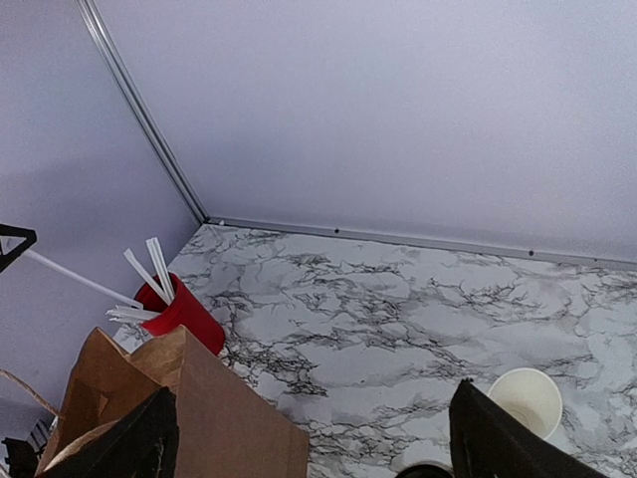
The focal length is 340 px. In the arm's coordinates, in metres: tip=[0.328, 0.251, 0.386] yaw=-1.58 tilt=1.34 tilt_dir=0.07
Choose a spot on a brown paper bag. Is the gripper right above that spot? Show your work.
Brown paper bag: pixel (233, 435)
Going straight down, the gripper lands: below the image
Gap right in the image ≈ -0.116 m
Gap up in the image ≈ 0.045 m
Image right, in the arm's axes = (cos(yaw), sin(yaw)) = (cos(-1.58), sin(-1.58)) = (-0.009, -1.000)
Image up, in the arm's axes = (-sin(yaw), cos(yaw)) = (1.000, -0.009)
Move = gap right * image right + gap up * image up = -0.116 * (-0.009, -1.000) + 0.045 * (1.000, -0.009) = (0.046, 0.116) m
Target = tip + move = (0.328, 0.251) + (0.046, 0.116) = (0.374, 0.367) m
Distance to move = sqrt(0.046^2 + 0.116^2) = 0.125 m
Lined up (within 0.02 m)? 0.125 >= 0.02, so no
